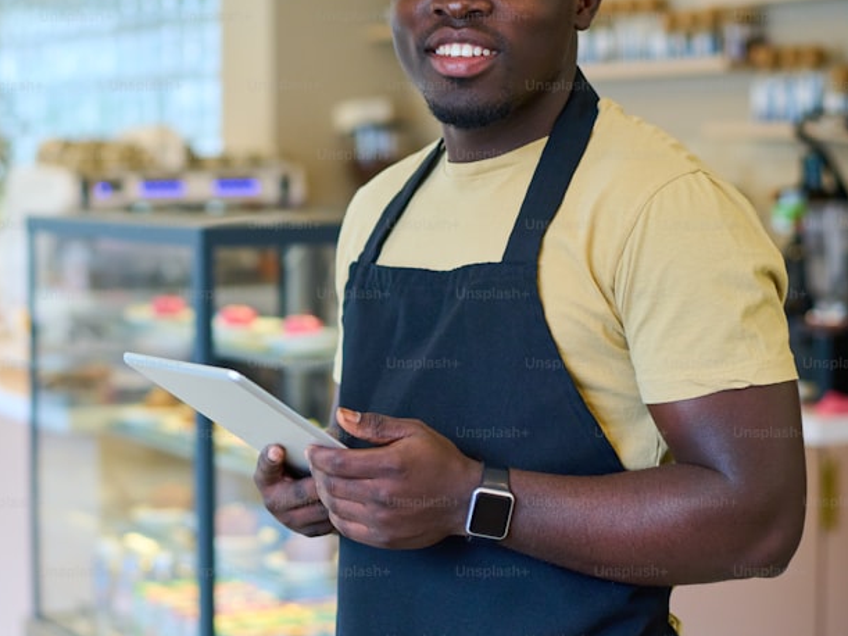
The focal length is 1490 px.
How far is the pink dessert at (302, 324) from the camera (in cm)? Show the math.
Opposite edges: (282, 326), (322, 322)
True size ~ 7.9 cm
Size in the image = sqrt((322 - 282)**2 + (326 - 322)**2) = 40 px
Depth = focal length * true size / size in the image = 1490 * 7.9 / 40 = 294.3 cm
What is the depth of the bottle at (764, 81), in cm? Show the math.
Opposite edges: (763, 40), (763, 121)
True size ~ 21.1 cm
Size in the image = 121 - 40 = 81 px
Depth = focal length * true size / size in the image = 1490 * 21.1 / 81 = 388.1 cm
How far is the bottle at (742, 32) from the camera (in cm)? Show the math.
Opposite edges: (740, 7), (740, 62)
True size ~ 14.8 cm
Size in the image = 62 - 7 = 55 px
Depth = focal length * true size / size in the image = 1490 * 14.8 / 55 = 400.9 cm
